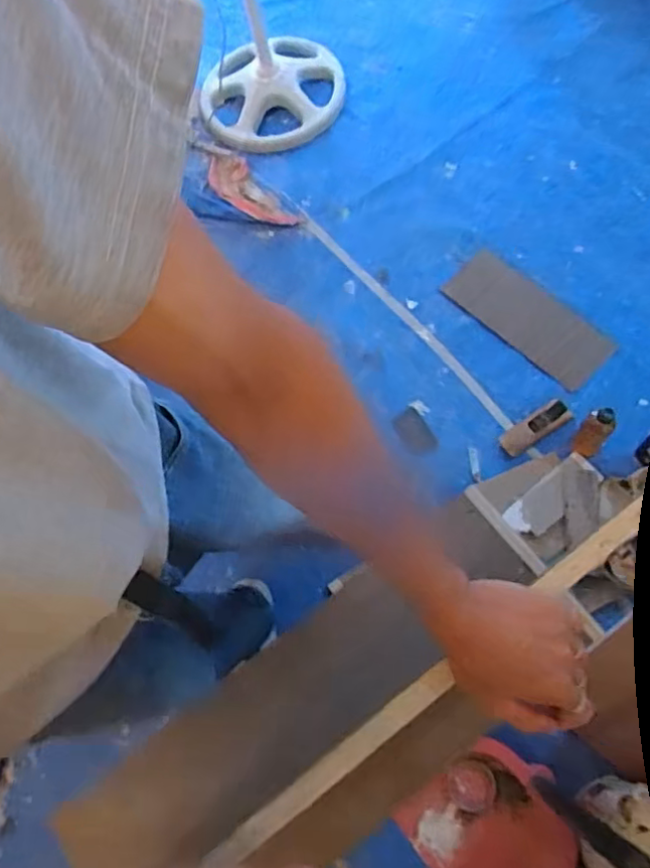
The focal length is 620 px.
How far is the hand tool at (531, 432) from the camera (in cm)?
134.7
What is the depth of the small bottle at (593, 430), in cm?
127.8
